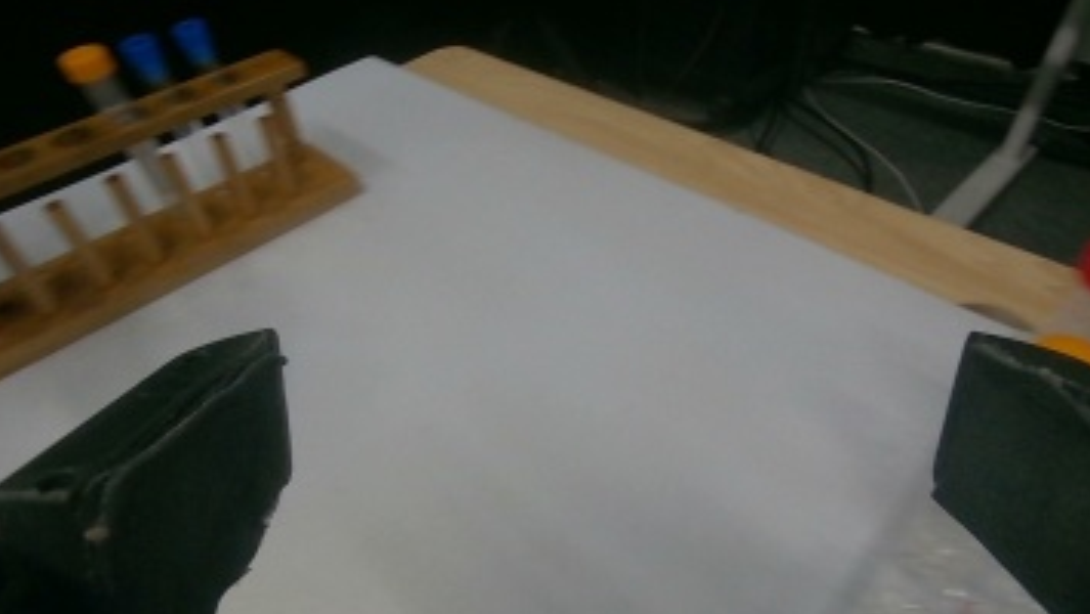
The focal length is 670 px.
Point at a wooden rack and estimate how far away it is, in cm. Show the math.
Pixel: (16, 317)
Opposite edges: (82, 120), (167, 290)
Apparent size = √((167 − 82)² + (290 − 120)²) = 190 px
Physical size ≈ 10.4 cm
Depth = focal length × physical size / apparent size = 670 × 10.4 / 190 = 36.7 cm
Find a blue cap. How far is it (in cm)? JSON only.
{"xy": [139, 47], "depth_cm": 36.6}
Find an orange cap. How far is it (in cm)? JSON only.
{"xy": [84, 62], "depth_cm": 34.7}
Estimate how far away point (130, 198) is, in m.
0.369
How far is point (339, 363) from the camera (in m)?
0.349
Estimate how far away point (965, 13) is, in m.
1.797
